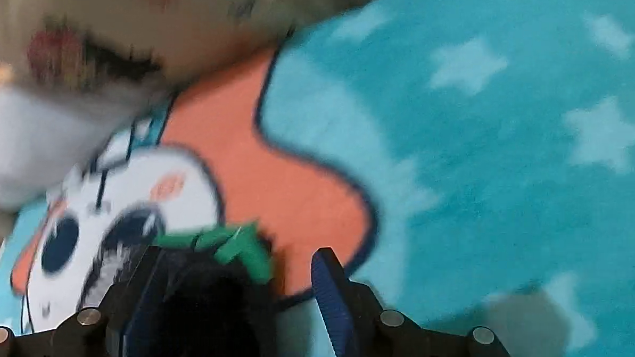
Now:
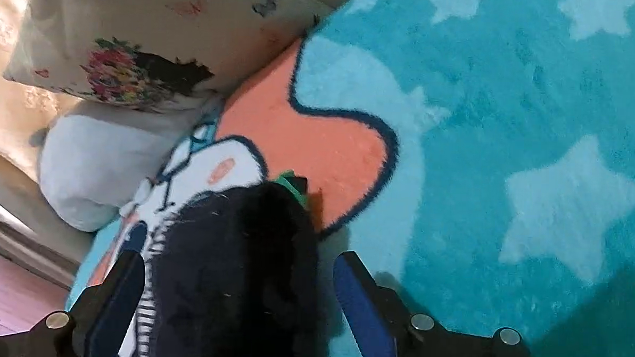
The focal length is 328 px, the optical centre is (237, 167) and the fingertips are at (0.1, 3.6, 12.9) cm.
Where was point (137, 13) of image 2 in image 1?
out of view
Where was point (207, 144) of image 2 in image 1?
[151, 147]
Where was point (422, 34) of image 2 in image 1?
[418, 96]
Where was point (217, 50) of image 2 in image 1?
[178, 45]
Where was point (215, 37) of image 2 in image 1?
[179, 31]
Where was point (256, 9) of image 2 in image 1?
[231, 9]
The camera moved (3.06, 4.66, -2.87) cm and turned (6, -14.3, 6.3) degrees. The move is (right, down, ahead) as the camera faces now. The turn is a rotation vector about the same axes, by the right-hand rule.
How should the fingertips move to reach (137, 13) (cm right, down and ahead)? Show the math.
Match in image 1: out of view, so can't triangulate
Estimated depth ≈ 28.7 cm
Right of the camera ≈ -9.9 cm
Down from the camera ≈ -15.2 cm
Offset = (right, down, depth) - fingertips = (-9.9, -15.2, 28.7) - (0.1, 3.6, 12.9) = (-10.0, -18.8, 15.8) cm
Between the fingers? no
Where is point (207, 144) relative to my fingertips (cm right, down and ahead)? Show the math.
Match in image 1: (151, 147)
Lens distortion: small
With the camera's turn undone = (151, 147) rotated by (-6, 14.3, -6.3) degrees = (235, 186)
Parallax in y = 186 - 144 = 42 px
Pixels from centre = 186 - 167 = 19 px
Depth = (focal length × move down - pixels from centre × move ahead) / parallax = (328 × 4.66 - 19 × (-2.87)) / 42 = (1528.48 - (-54.53)) / 42 = 1583.01 / 42 = 37.7 cm
Right of the camera = (x - centre x) × depth / focal length = (207 - 237) × 37.7 / 328 = -3.4 cm
Down from the camera = (y - centre y) × depth / focal length = (144 - 167) × 37.7 / 328 = -2.6 cm
Offset = (right, down, depth) - fingertips = (-3.4, -2.6, 37.7) - (0.1, 3.6, 12.9) = (-3.5, -6.2, 24.8) cm
Between the fingers? no
